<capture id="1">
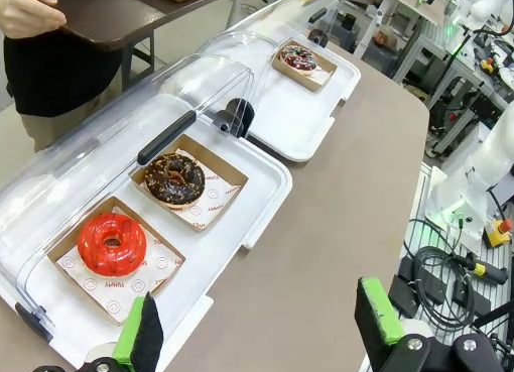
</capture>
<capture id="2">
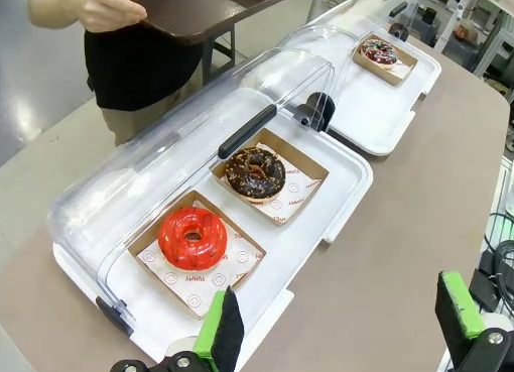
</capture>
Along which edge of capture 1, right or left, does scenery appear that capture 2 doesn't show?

right

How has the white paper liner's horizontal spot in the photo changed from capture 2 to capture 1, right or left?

left

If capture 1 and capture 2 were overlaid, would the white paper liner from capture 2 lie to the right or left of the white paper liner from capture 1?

right

